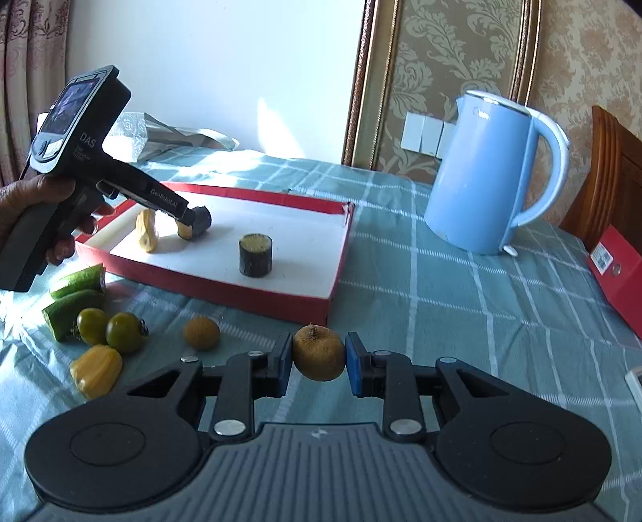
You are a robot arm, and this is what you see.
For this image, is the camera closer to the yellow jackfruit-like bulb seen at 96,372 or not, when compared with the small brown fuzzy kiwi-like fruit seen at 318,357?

No.

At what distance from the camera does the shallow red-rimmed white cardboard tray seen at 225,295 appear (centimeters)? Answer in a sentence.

The z-distance from the camera to the shallow red-rimmed white cardboard tray seen at 225,295 is 26.3 cm.

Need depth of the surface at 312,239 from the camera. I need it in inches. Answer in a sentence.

The surface at 312,239 has a depth from the camera of 14.7 in.

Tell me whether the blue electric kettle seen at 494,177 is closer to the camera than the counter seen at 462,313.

No.

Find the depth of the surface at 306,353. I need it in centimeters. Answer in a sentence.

Seen from the camera, the surface at 306,353 lies at a depth of 12.5 cm.

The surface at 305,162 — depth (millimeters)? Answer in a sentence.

The surface at 305,162 is at a depth of 638 mm.

